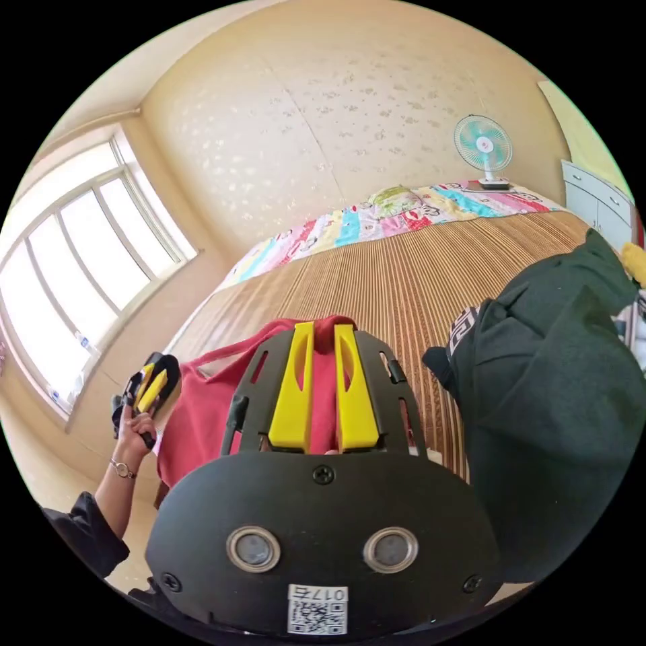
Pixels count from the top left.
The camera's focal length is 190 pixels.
What distance is there between point column 294, row 188 and point column 331, row 245? [cm] A rough figure will do. 102 cm
depth check: point column 451, row 243 vs point column 472, row 268, which is farther point column 451, row 243
What's the length of the vector from point column 266, row 256 to point column 451, row 243? [cm] A rough figure will do. 122 cm
What is the true 3D distance from point column 426, row 330 to point column 472, row 268? [cm] A rough figure will do. 26 cm
Can you tell me whether point column 426, row 330 or point column 266, row 256 is closer to the camera? point column 426, row 330
What's the distance to point column 331, row 245 from the camera position? [cm] A rough figure will do. 89 cm
Work out how far point column 336, row 304 is from the camera's viewpoint. [cm] A rough figure will do. 53 cm
